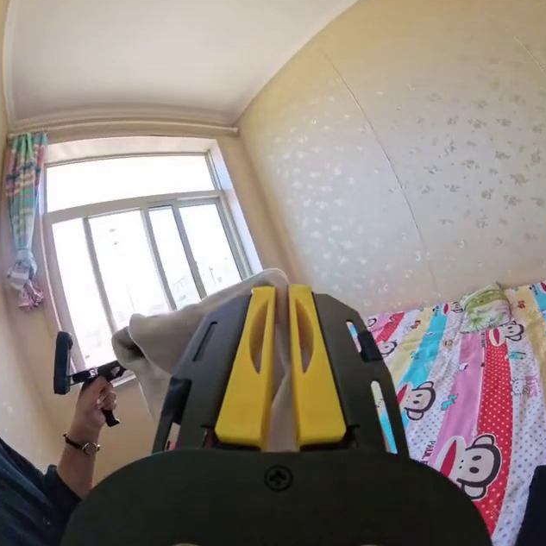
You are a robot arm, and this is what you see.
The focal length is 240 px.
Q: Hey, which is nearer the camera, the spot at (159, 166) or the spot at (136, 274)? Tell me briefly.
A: Closer: the spot at (136, 274)
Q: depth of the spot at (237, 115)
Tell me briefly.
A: That's 2.82m.
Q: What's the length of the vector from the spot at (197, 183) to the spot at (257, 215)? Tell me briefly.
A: They're about 0.83m apart.
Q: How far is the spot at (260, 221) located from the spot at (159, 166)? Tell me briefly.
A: Looks like 1.38m.
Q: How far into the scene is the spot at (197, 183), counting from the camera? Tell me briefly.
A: 2.74m from the camera.
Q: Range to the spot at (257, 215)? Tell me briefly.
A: 2.74m, roughly.
